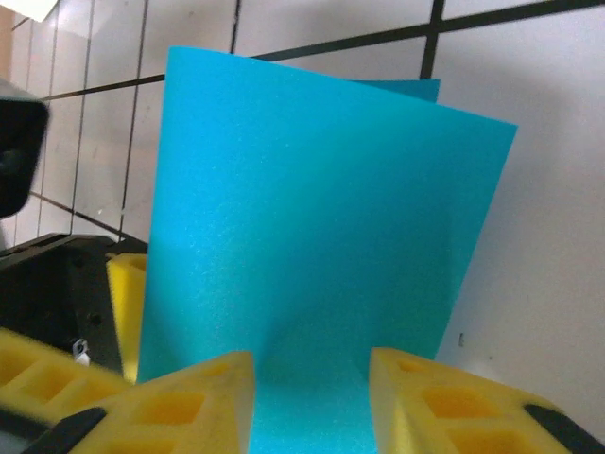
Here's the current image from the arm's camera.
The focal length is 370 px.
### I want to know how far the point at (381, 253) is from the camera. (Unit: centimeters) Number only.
9

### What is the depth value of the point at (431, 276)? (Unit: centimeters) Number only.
9

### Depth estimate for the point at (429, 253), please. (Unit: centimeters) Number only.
9

